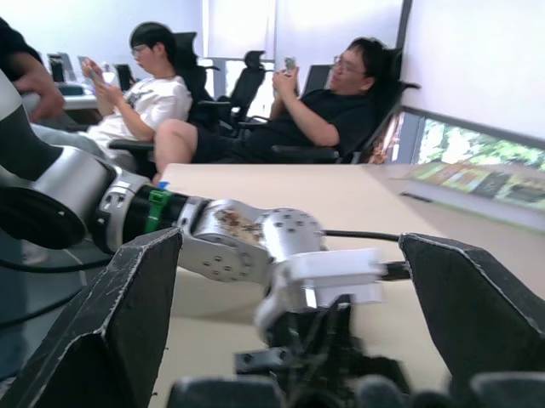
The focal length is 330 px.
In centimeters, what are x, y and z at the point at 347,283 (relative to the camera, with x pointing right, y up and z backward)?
(3.9, -4.1, -17.3)

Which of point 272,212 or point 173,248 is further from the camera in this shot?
point 272,212

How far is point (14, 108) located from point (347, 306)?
248mm

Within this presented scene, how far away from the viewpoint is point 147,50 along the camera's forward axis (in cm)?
144.1

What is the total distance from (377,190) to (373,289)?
0.430m

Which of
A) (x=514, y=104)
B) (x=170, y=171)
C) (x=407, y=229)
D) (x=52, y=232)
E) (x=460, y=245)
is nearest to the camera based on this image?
(x=460, y=245)

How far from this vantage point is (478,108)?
40.49 inches

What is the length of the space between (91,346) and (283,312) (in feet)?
0.491

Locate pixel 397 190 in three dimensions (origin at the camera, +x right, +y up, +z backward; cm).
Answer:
(21.6, 2.4, -58.0)

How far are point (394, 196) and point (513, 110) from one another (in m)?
0.639

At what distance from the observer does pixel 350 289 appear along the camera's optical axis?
0.565 ft

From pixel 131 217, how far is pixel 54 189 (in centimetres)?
5.6

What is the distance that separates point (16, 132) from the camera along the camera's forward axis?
0.735 feet

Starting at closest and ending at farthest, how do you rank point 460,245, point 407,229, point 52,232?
1. point 460,245
2. point 52,232
3. point 407,229

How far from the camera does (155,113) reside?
1429mm

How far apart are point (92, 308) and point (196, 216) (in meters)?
0.209

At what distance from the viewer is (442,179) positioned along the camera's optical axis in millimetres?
537

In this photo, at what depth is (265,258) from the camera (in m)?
0.255

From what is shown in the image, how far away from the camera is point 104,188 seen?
0.872 ft

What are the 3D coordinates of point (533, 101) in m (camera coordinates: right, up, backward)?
(0.682, 0.271, -0.864)

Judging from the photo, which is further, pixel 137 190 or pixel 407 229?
pixel 407 229

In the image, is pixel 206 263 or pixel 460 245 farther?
pixel 206 263

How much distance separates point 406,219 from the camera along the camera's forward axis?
474 millimetres
